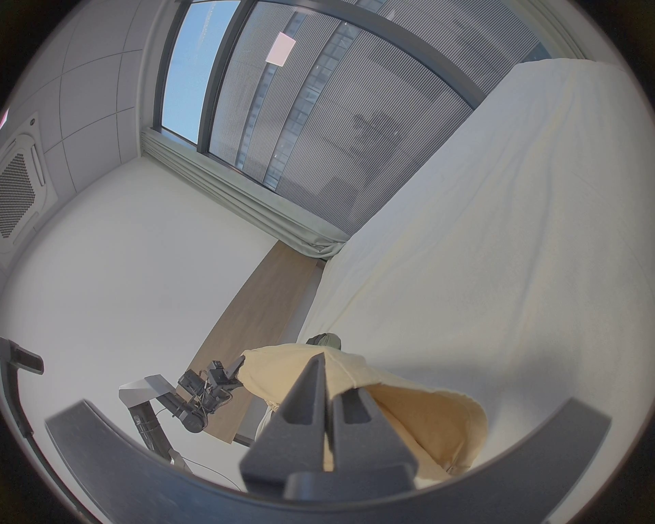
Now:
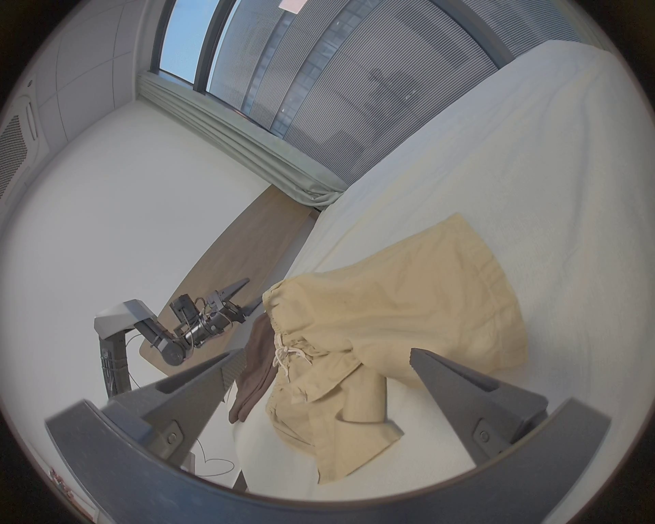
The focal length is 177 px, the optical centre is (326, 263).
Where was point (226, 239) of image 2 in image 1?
[242, 296]
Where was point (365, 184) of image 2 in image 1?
[366, 238]
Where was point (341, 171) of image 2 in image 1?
[340, 220]
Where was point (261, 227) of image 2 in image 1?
[274, 281]
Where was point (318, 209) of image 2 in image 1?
[324, 259]
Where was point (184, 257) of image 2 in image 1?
[205, 316]
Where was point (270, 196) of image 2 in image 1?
[279, 251]
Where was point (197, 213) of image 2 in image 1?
[213, 273]
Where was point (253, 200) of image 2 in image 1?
[263, 256]
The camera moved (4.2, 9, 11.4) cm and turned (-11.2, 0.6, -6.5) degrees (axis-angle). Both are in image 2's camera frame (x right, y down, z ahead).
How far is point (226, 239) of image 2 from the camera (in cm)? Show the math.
Same point in image 1: (242, 296)
Lens distortion: too large to triangulate
Depth ≈ 100.2 cm
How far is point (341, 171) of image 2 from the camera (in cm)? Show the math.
Same point in image 1: (340, 220)
Lens distortion: too large to triangulate
Depth ≈ 124.6 cm
